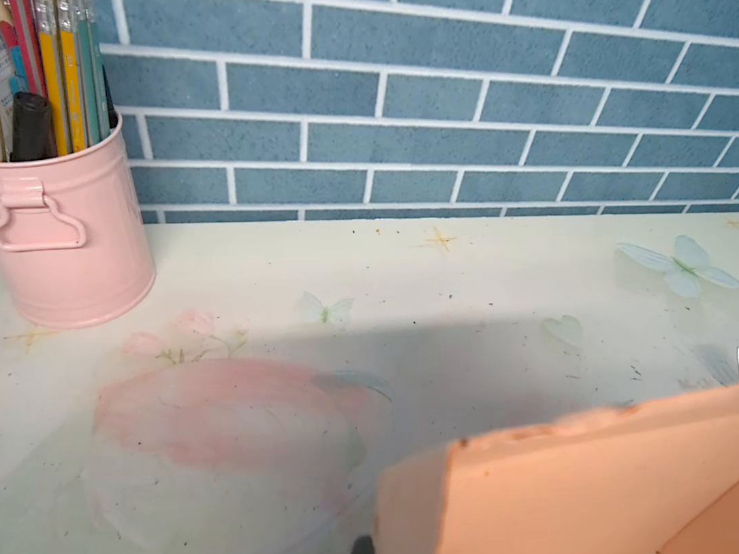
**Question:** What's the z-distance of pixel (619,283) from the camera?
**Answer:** Around 43.7 cm.

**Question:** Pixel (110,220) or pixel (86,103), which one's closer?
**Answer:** Pixel (86,103).

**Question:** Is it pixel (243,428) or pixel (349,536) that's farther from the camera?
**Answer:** Pixel (243,428).

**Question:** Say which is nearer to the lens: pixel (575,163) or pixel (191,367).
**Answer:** Pixel (191,367).

